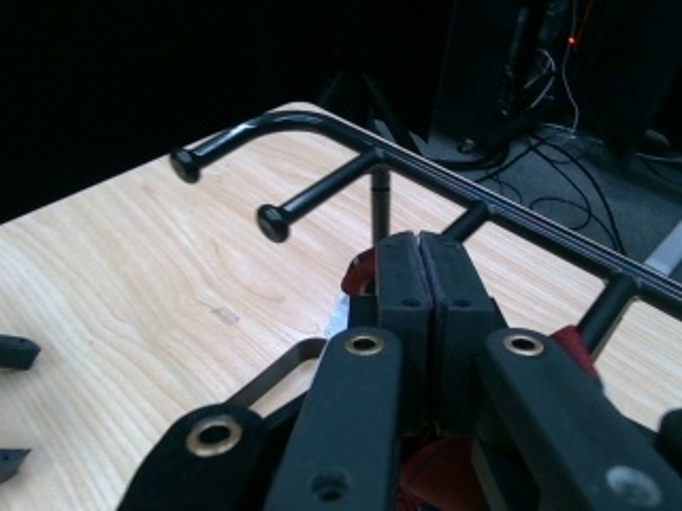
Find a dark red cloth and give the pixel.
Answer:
(361, 273)

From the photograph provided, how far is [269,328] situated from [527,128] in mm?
1693

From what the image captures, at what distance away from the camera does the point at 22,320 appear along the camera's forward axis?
0.361m

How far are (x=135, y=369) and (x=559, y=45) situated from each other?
1819 mm

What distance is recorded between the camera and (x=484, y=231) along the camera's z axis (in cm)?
41.4

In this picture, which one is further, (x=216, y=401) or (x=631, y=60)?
(x=631, y=60)

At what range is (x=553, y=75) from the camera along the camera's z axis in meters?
1.658

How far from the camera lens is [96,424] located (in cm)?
29.9

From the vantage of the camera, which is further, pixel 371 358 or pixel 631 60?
pixel 631 60

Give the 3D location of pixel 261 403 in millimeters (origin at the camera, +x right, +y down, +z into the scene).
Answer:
(-48, 91, 290)

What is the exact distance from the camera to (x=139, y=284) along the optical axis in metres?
0.382

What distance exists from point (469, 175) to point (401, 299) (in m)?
1.611

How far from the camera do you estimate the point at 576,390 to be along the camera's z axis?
5.9cm

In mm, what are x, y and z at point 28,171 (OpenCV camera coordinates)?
(-553, -150, 868)

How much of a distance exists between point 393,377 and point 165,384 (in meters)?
0.288

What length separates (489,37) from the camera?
4.323 ft

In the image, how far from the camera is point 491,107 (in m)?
1.499

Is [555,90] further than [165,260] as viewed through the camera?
Yes
